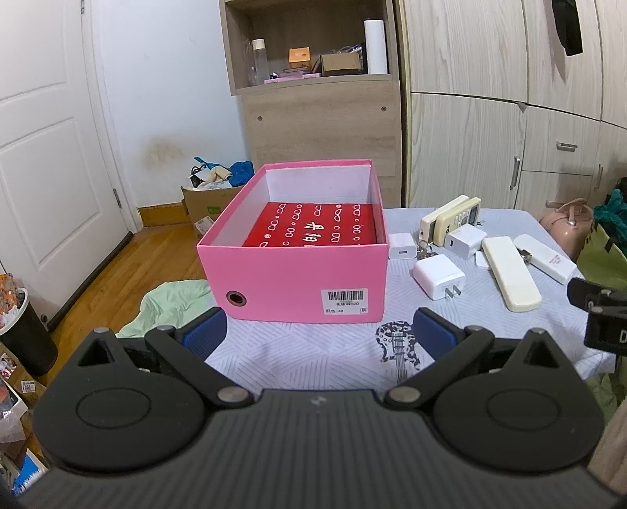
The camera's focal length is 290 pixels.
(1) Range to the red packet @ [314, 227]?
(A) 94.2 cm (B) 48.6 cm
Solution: B
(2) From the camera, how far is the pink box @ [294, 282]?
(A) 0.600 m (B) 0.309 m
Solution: B
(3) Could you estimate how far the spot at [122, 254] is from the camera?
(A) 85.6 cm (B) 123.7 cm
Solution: B
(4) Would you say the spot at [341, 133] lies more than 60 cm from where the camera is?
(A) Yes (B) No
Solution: A
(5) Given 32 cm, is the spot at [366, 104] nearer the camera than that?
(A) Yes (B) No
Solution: B
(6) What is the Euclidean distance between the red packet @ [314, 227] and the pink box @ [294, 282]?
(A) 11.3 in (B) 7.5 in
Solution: B
